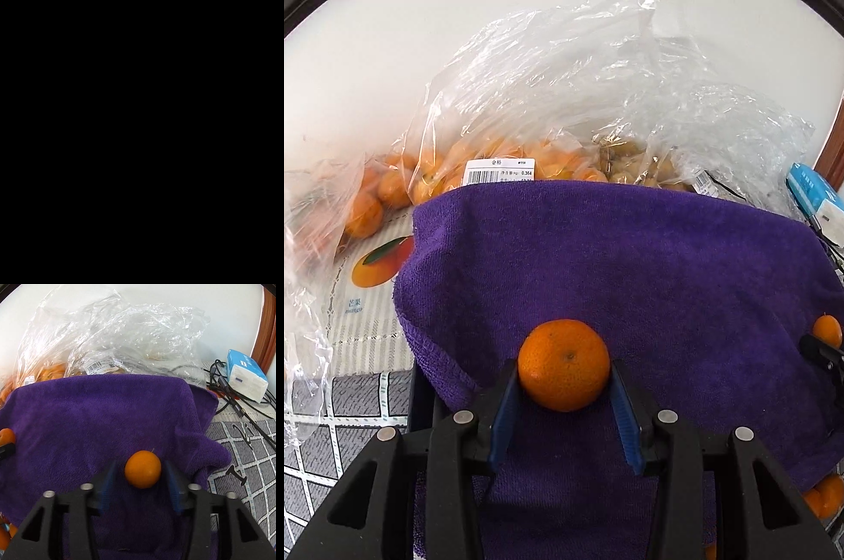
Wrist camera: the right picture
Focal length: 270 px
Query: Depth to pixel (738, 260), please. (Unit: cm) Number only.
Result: 18.3
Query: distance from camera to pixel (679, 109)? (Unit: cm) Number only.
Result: 20.6
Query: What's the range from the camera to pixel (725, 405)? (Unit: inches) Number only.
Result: 4.6
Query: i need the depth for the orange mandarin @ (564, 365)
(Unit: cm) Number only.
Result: 9.9
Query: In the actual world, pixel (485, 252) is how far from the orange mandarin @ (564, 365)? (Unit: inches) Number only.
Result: 3.4
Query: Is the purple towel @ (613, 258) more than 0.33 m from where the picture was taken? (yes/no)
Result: No
